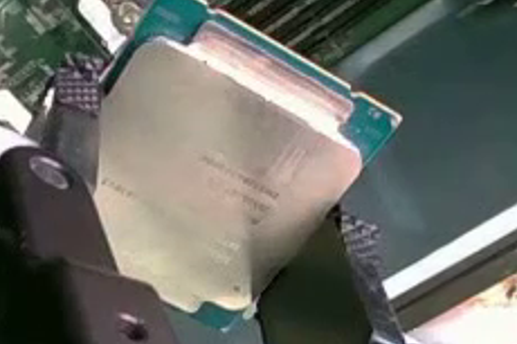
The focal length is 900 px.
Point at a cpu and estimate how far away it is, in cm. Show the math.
Position in the image: (237, 167)
Opposite edges: (102, 96), (316, 229)
Size in the image = sqrt((316 - 102)**2 + (229 - 96)**2) = 252 px
Actual size ~ 4.0 cm
Depth = focal length * actual size / size in the image = 900 * 4.0 / 252 = 14.3 cm
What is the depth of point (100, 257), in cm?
10.0
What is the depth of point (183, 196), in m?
0.15
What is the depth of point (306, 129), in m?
0.14
